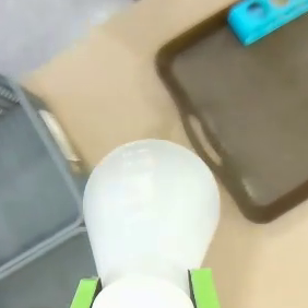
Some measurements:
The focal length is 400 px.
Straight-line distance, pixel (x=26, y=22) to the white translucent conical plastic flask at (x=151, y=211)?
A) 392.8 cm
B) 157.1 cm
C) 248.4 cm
B
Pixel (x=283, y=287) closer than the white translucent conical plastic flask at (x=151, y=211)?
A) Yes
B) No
B
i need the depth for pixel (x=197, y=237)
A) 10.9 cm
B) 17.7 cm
B
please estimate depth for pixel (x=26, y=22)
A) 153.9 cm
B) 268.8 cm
A
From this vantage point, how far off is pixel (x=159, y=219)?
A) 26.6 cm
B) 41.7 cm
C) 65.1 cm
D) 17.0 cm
D
